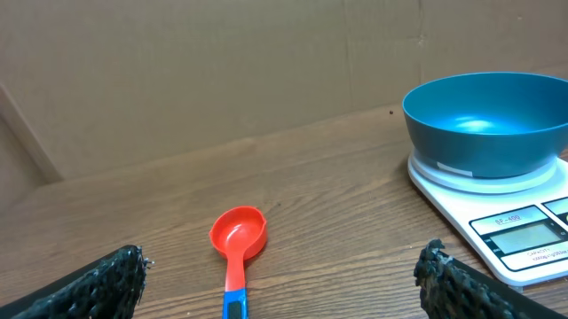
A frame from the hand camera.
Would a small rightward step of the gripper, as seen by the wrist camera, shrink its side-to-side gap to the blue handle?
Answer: no
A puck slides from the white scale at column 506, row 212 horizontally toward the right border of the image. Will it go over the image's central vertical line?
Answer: no
